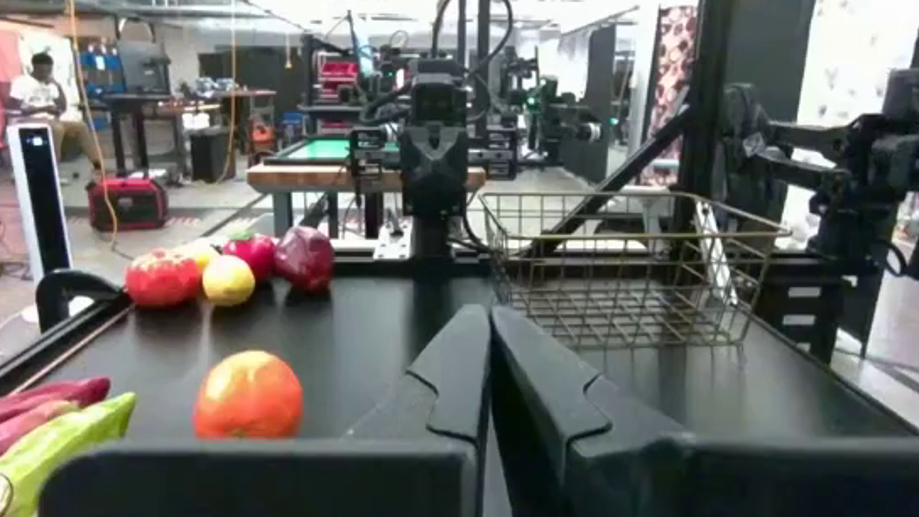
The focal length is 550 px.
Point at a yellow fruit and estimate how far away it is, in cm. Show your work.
Position in the image: (227, 276)
Endpoints: (203, 281), (254, 281)
Apparent size = 254 - 203 = 51 px
Physical size ≈ 5.6 cm
Depth = focal length * physical size / apparent size = 550 * 5.6 / 51 = 60.4 cm
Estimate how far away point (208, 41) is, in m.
5.017
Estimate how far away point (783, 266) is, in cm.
78.2
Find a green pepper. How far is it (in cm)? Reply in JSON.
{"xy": [92, 426], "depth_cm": 34.3}
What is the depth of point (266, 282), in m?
0.726
